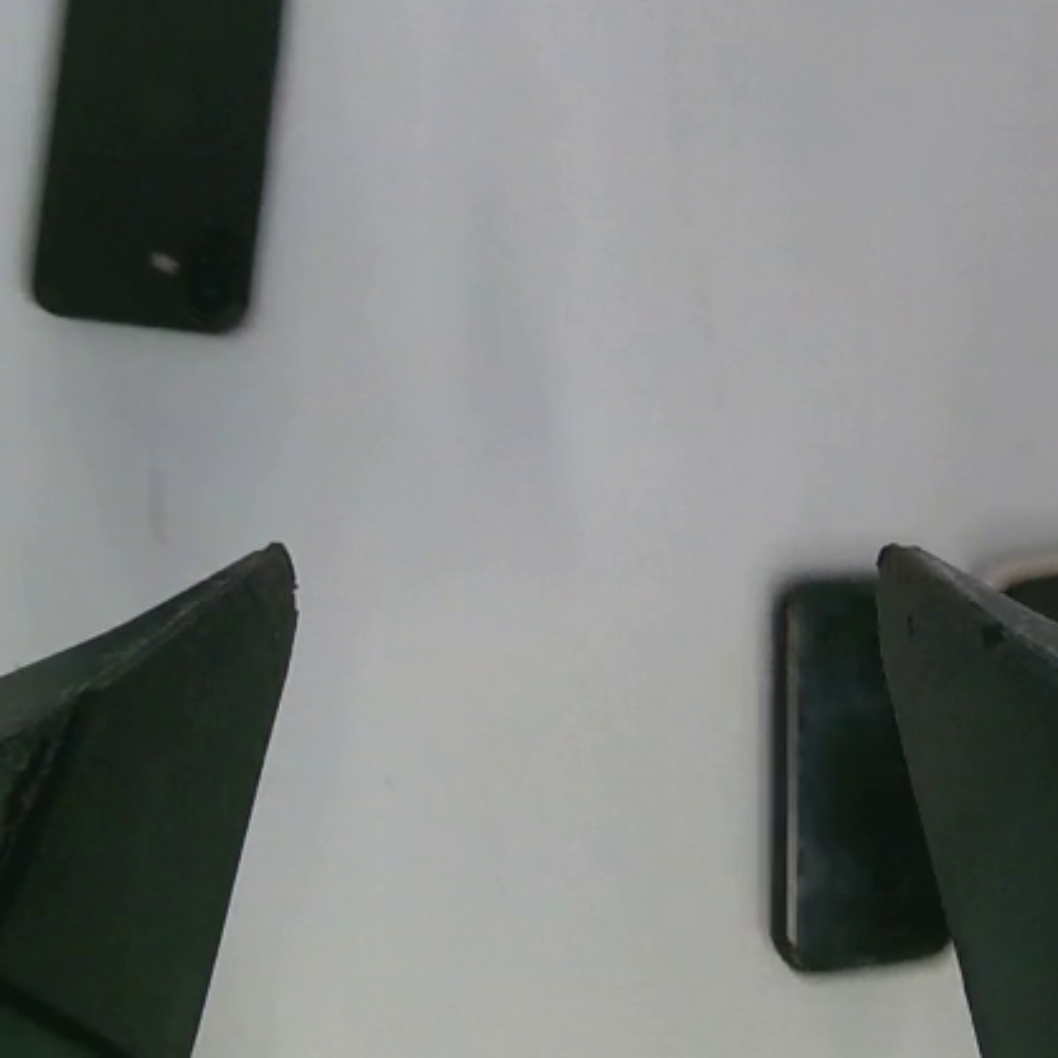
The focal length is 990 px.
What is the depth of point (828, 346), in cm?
38.5
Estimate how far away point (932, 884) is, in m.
0.38
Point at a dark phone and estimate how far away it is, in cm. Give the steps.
Position in the image: (171, 36)
Endpoints: (58, 96), (269, 121)
Size in pixels = √((269 - 58)² + (121 - 96)²) = 212 px
Physical size ≈ 6.7 cm
Depth = focal length × physical size / size in pixels = 990 × 6.7 / 212 = 31.3 cm
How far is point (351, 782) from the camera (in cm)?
34.3
